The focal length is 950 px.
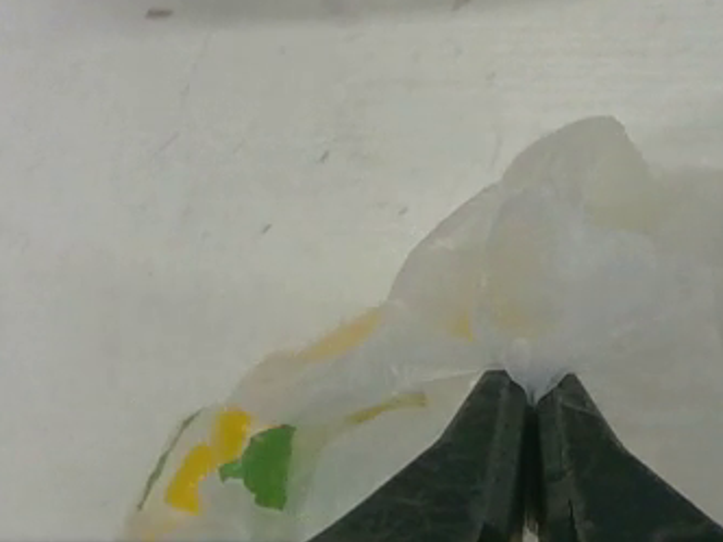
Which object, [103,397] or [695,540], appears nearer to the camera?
[695,540]

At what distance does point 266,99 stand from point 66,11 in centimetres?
11.0

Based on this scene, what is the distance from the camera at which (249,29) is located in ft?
1.218

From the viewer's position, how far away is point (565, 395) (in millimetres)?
125

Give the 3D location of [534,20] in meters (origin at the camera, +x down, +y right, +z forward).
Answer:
(-0.085, 0.059, 0.314)

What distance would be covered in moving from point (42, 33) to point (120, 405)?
0.529ft

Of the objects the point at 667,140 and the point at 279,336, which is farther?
the point at 279,336

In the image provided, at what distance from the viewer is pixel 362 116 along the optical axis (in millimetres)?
342

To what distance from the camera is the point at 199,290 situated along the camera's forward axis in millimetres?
365

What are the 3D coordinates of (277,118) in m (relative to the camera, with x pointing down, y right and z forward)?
(-0.056, -0.029, 0.359)

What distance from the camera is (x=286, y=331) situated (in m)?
0.344

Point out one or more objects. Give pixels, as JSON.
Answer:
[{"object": "film", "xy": [591, 262]}]

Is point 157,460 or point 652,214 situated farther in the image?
point 157,460

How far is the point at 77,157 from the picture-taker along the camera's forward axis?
402mm

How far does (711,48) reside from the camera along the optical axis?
0.929 feet

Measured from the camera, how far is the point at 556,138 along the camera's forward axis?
0.990 feet

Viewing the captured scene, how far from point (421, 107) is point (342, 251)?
0.187 ft

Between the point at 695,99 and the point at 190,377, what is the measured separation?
204 millimetres
